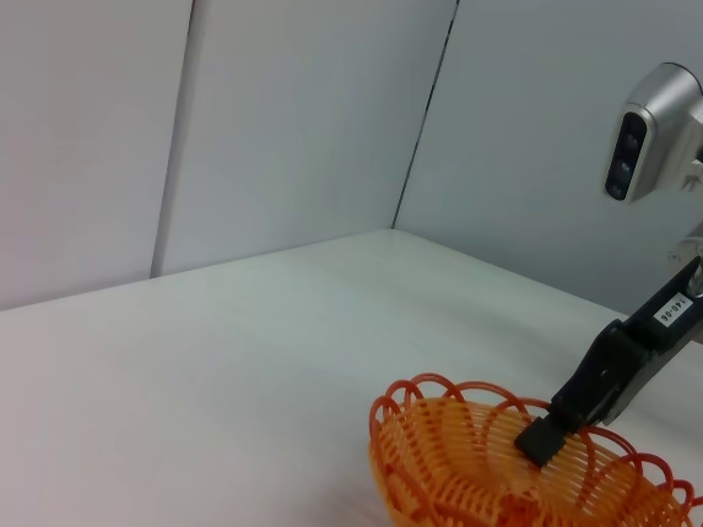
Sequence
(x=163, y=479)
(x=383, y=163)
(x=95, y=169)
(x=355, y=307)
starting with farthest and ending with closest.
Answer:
(x=383, y=163) → (x=355, y=307) → (x=95, y=169) → (x=163, y=479)

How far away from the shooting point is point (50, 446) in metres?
0.342

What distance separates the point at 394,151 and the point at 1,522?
61.0cm

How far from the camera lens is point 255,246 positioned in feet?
2.148

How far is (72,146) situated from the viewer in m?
0.448

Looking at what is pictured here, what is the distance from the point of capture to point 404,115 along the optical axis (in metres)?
0.819

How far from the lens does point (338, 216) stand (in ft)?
2.512

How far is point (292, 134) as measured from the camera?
2.107 feet

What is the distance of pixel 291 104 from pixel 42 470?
0.383 metres

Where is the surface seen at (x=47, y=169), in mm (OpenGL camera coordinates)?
(-176, 54, -438)

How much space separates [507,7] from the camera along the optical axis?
32.48 inches

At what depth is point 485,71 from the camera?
845 mm

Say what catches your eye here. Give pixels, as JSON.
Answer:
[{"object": "basket", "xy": [510, 505]}]

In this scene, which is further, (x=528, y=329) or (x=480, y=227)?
(x=480, y=227)

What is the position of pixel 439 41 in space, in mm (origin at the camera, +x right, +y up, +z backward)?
(98, 246, -833)

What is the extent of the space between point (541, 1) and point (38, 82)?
0.574 m

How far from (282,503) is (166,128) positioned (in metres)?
0.276

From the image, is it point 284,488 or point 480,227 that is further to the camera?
point 480,227
